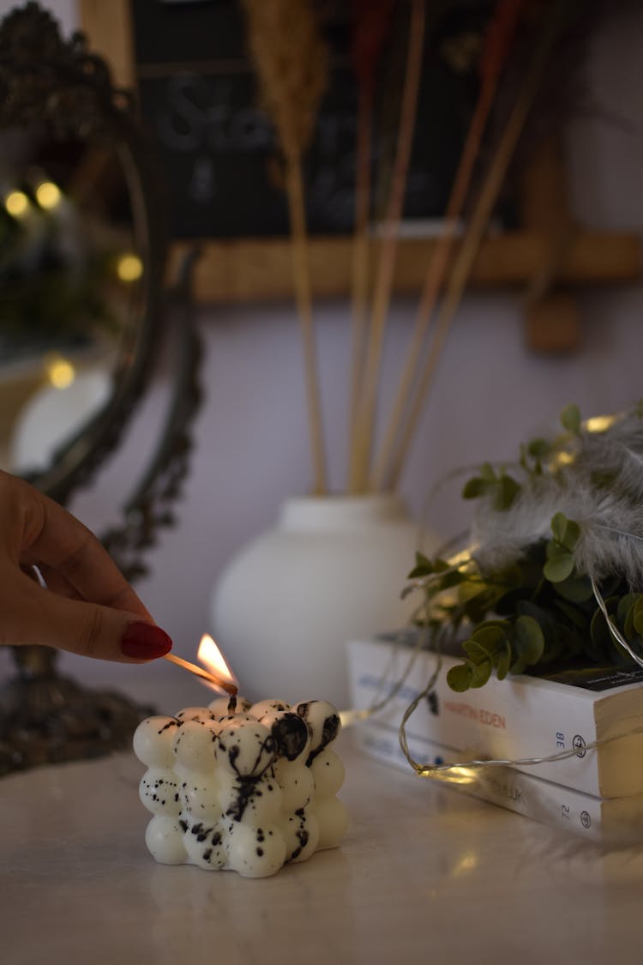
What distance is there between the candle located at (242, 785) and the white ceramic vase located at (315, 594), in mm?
About 203 millimeters
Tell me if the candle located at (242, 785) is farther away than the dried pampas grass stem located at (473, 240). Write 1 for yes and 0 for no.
0
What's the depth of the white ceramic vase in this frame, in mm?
About 707 millimeters
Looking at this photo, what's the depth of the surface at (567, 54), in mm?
About 859 millimeters
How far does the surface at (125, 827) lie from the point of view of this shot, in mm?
About 573 millimeters
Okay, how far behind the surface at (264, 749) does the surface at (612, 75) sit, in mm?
About 388 millimeters
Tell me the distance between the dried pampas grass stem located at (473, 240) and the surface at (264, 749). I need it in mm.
About 413 millimeters
